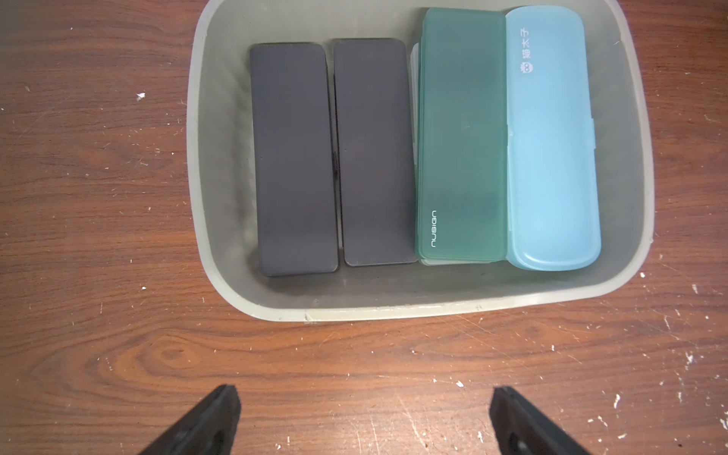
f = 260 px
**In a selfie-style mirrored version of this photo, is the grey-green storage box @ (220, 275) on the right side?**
yes

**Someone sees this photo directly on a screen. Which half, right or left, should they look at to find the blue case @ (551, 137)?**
right

